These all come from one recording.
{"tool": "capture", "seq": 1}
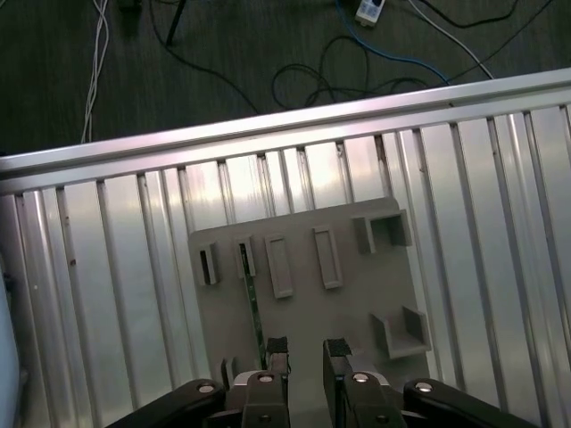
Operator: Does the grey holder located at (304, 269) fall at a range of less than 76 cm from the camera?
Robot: yep
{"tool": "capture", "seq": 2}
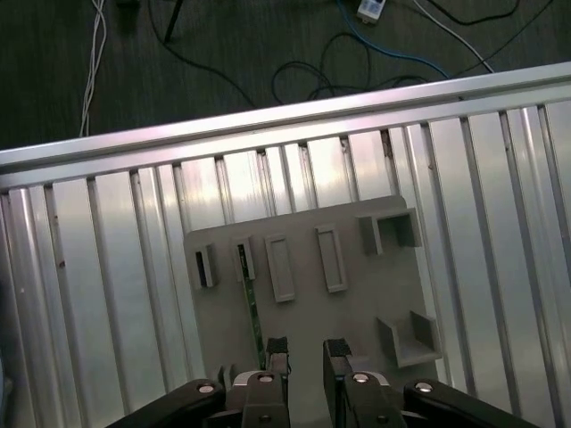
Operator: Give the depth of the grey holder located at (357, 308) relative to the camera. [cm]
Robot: 32.1
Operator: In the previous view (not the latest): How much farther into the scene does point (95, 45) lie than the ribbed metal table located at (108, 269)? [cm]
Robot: 83.1
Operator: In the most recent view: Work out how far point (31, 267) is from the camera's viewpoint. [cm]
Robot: 31.9
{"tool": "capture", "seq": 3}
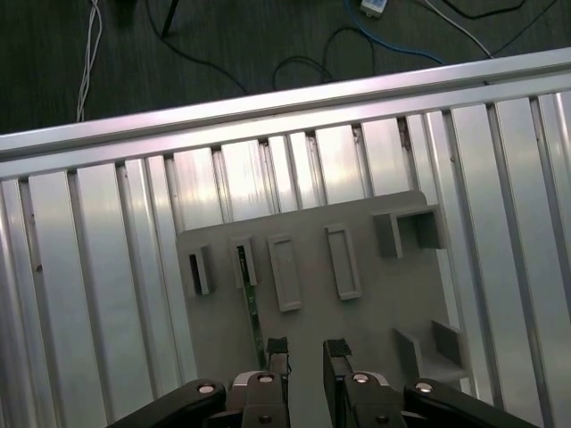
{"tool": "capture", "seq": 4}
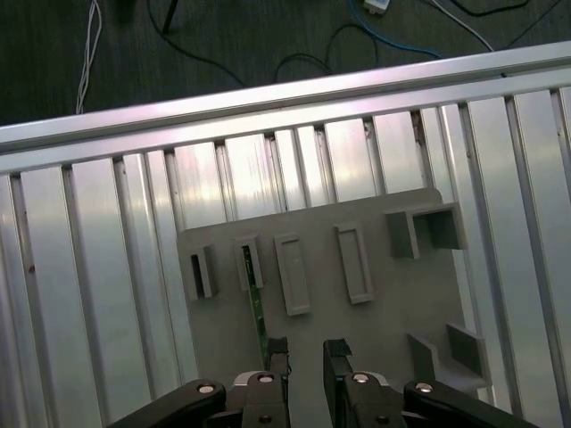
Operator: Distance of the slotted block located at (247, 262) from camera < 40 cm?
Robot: yep
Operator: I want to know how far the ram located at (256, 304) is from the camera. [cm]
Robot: 24.9
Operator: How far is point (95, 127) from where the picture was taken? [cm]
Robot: 27.1
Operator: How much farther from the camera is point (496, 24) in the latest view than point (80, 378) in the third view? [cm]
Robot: 88.0
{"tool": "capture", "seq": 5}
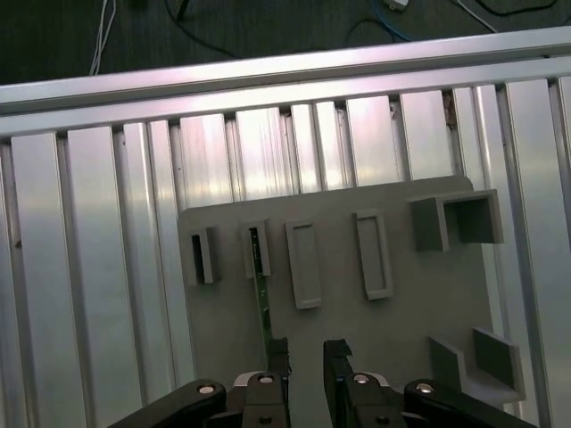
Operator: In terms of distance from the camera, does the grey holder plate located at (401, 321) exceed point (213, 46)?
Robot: nope
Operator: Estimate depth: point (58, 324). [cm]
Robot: 24.3
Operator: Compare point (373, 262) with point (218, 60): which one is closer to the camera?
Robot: point (373, 262)
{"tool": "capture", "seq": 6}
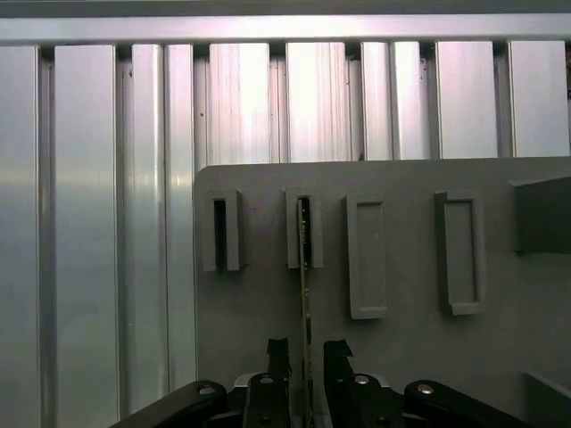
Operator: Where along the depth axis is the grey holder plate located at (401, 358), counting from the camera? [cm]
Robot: 17.2
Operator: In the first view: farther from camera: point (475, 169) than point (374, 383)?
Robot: yep
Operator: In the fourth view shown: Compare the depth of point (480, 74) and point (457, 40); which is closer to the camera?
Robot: point (480, 74)
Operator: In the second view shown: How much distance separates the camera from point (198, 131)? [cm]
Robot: 32.7
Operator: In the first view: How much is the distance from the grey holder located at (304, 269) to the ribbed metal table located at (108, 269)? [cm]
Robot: 19.0
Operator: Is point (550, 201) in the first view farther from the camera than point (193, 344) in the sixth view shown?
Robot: yep
